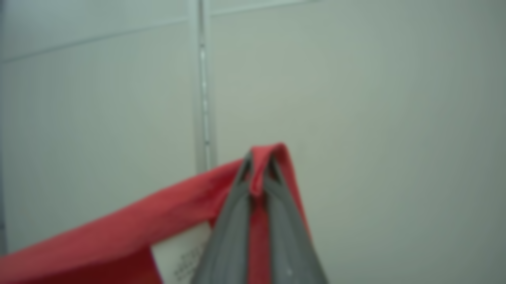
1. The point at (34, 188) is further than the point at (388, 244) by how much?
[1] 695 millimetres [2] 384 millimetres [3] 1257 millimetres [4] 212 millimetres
4
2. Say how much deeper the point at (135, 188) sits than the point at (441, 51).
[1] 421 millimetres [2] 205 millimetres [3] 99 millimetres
2
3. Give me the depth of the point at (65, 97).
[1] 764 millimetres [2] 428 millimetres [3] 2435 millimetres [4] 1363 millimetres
1
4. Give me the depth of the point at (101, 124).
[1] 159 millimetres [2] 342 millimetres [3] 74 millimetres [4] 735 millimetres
4
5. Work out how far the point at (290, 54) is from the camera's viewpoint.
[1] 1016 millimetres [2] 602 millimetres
2
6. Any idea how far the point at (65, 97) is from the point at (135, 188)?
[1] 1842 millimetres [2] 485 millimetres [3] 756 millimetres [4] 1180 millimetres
2
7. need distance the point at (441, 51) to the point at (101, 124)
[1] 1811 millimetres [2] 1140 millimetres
2
